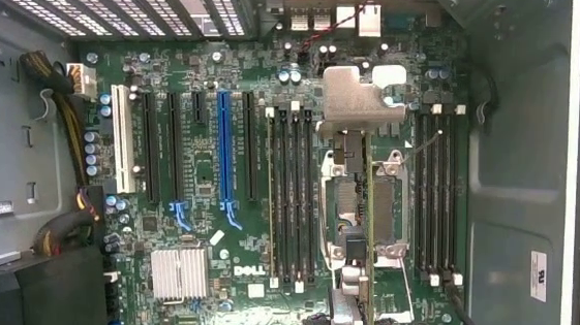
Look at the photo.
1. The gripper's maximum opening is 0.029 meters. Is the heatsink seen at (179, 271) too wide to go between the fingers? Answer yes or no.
yes
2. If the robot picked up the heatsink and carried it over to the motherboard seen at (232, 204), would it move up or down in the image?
up
